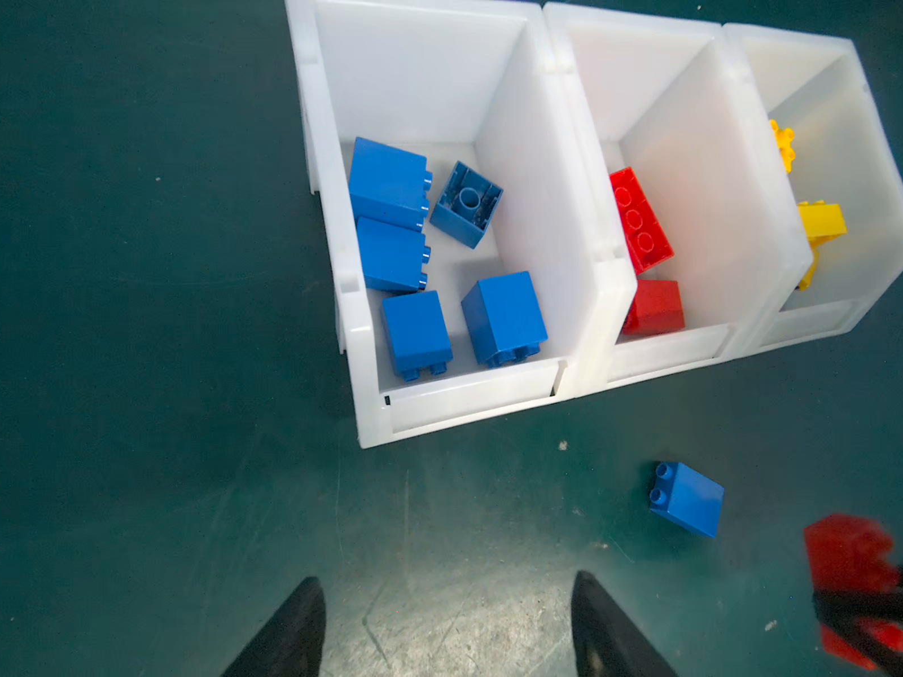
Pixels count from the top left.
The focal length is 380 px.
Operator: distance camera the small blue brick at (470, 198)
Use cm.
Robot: 23.2cm
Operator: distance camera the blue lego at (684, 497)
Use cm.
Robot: 23.8cm
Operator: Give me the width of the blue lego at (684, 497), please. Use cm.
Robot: 4.4cm
